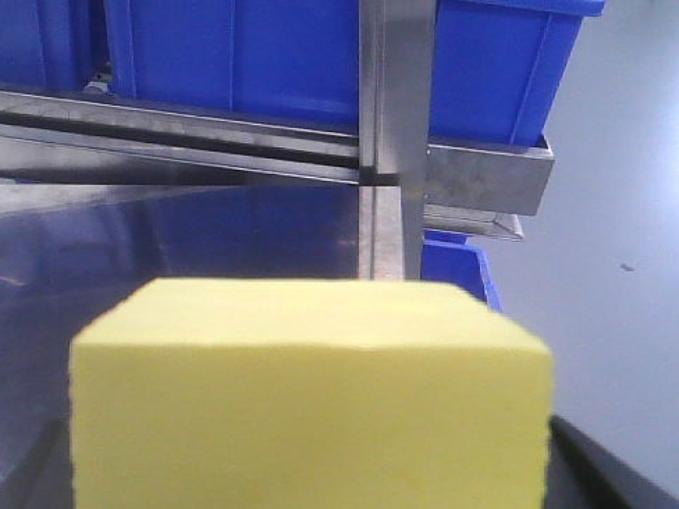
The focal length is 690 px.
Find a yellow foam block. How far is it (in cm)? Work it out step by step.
Position in the image: (308, 456)
Edges: (73, 456), (544, 456)
Apparent span = 544 - 73 = 471 px
Real span ≈ 5.3 cm
Depth = focal length * real span / apparent span = 690 * 5.3 / 471 = 7.8 cm
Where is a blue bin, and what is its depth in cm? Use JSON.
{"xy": [11, 25], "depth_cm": 69.2}
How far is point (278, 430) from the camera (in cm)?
7.6
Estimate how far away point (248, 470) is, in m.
0.08
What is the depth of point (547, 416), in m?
0.07
